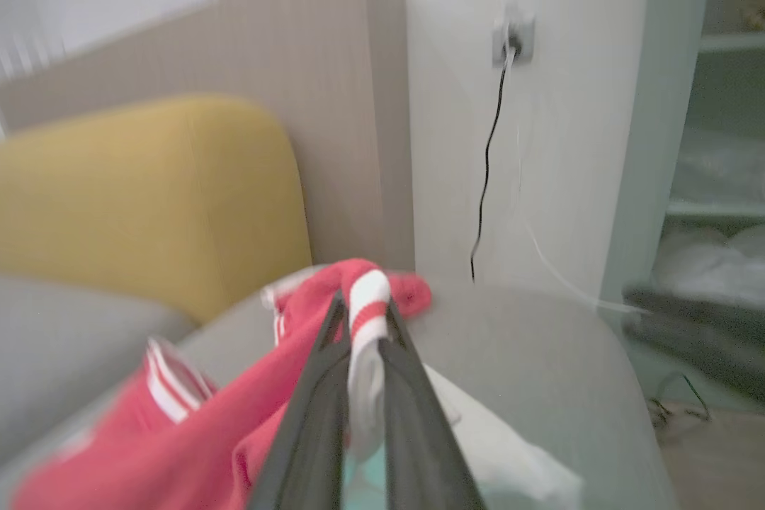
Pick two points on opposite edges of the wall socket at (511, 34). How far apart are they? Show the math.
Actual span ≈ 8.8 cm
Endpoints: (492, 34), (534, 36)
Span in pixels = √((534 - 492)² + (36 - 34)²) = 42 px
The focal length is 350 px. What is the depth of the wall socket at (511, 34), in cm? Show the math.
Distance from the camera = focal length · actual span / span in pixels = 350 · 8.8 / 42 = 73.3 cm
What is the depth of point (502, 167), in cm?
85.6
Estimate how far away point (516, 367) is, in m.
0.36
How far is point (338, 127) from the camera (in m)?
0.74
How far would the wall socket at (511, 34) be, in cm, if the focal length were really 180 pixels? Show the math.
Distance from the camera = focal length · actual span / span in pixels = 180 · 8.8 / 42 = 37.7 cm
